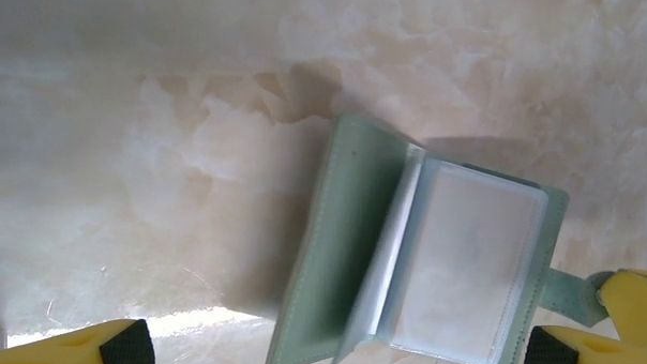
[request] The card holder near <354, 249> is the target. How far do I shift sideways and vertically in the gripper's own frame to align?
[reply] The gripper should go 0.7 cm to the right and 3.6 cm down.
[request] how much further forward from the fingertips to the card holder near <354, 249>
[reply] The card holder near <354, 249> is 9.0 cm ahead.
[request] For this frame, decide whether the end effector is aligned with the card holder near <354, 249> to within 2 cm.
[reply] no
